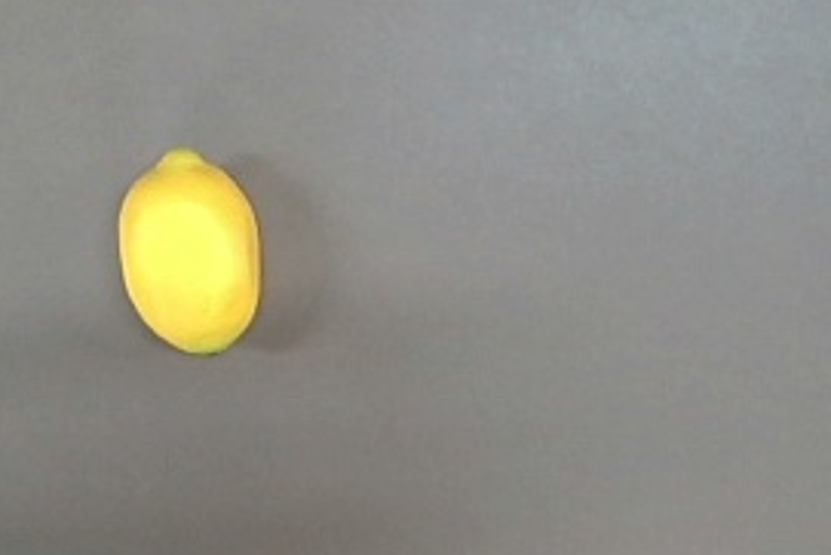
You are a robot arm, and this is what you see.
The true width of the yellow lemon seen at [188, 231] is 60 mm.
